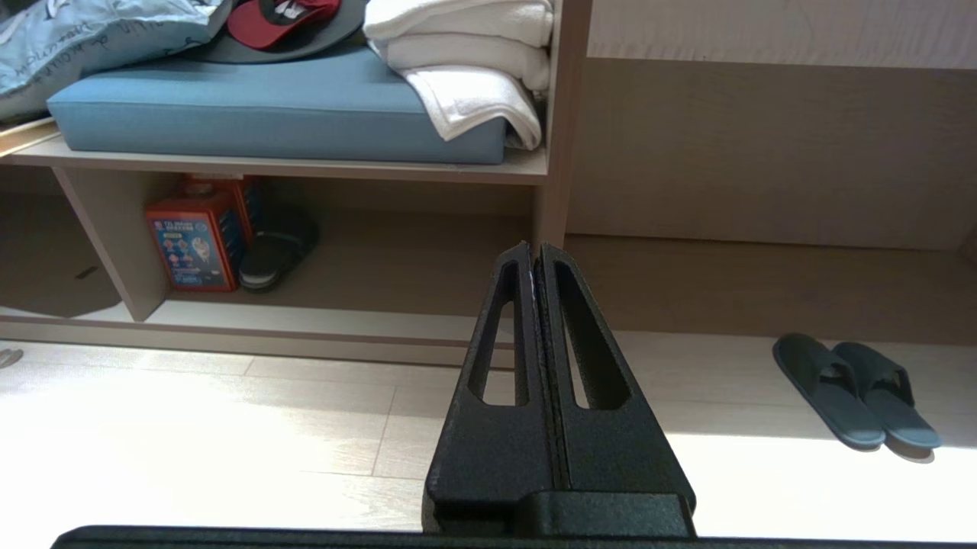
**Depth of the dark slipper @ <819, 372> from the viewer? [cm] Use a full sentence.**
The dark slipper @ <819, 372> is at a depth of 95.7cm.

